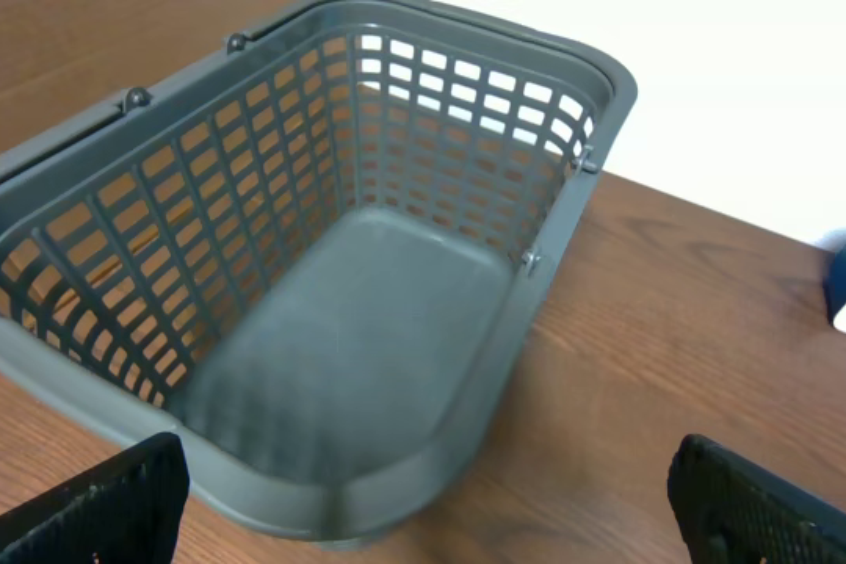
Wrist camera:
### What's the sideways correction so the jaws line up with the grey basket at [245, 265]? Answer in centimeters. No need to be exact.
18 centimeters left or so.

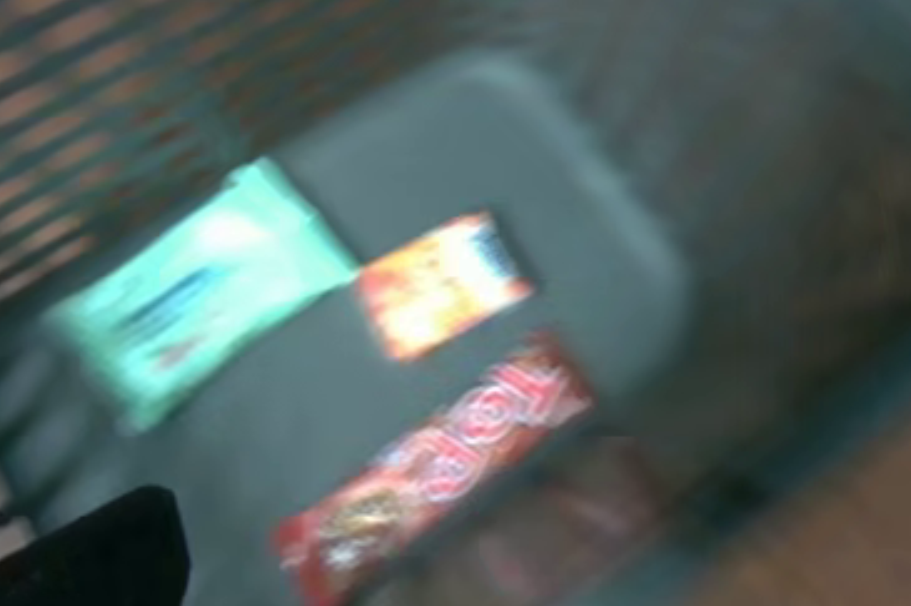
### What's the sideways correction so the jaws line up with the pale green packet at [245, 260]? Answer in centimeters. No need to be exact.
17 centimeters left or so.

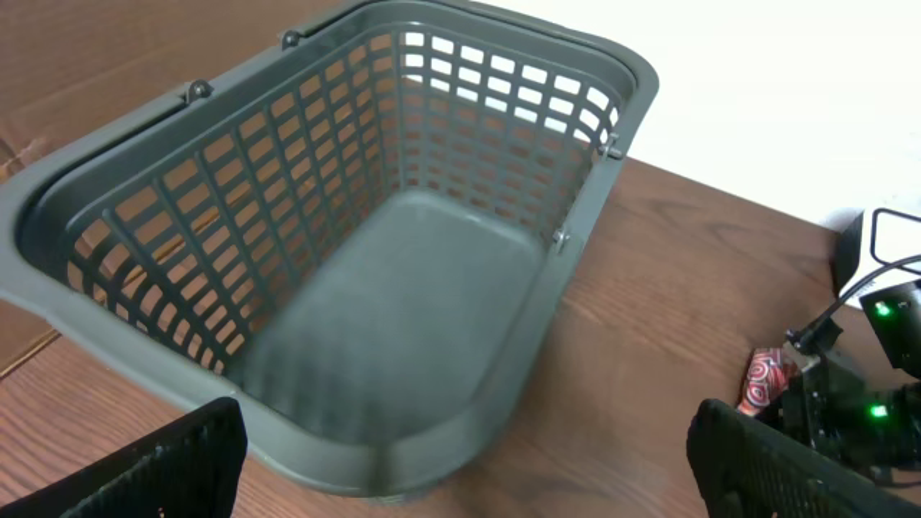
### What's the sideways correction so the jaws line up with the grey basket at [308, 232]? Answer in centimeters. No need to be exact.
17 centimeters left or so.

